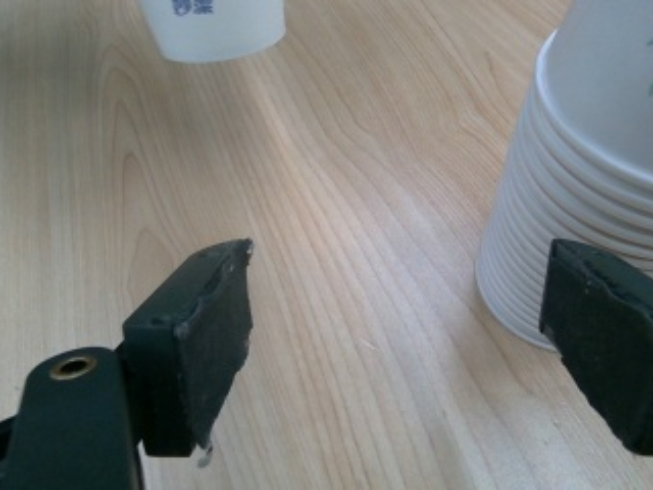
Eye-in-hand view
please estimate depth for the point at (576, 339)
8.3 cm
Which of the point at (531, 268) or the point at (274, 123) is the shorter distance from the camera?
the point at (531, 268)
In terms of depth, which comes first from the camera: the point at (392, 254) or the point at (241, 468)?
the point at (241, 468)
Tell me the distance from the viewpoint to the point at (329, 452).
16.4 cm
